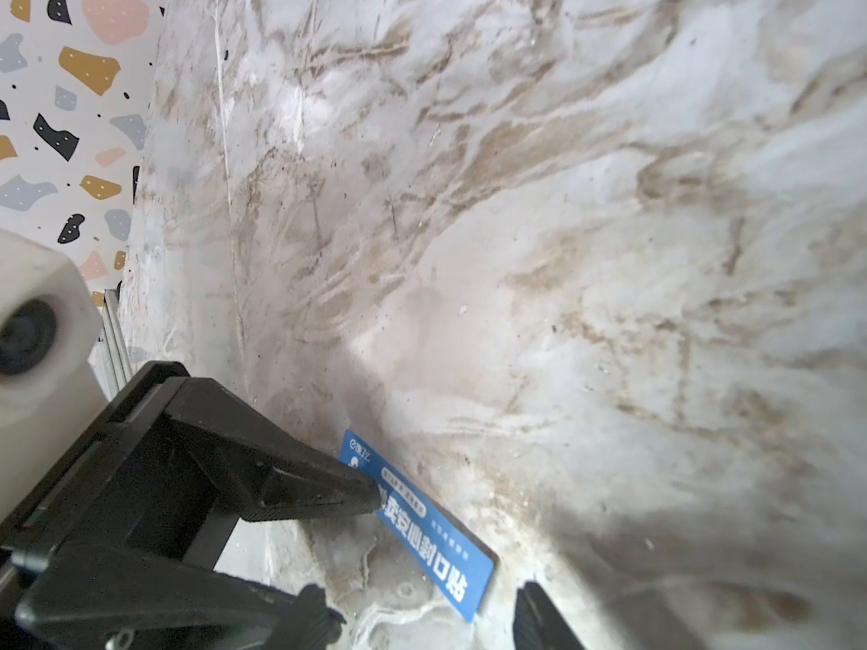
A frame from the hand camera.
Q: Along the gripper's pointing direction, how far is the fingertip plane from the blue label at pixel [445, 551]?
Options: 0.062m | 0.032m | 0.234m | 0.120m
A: 0.032m
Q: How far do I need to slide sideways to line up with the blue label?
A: Right: 0.006m.
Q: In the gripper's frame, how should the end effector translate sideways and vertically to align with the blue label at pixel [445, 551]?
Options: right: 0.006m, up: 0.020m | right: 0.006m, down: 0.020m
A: right: 0.006m, down: 0.020m
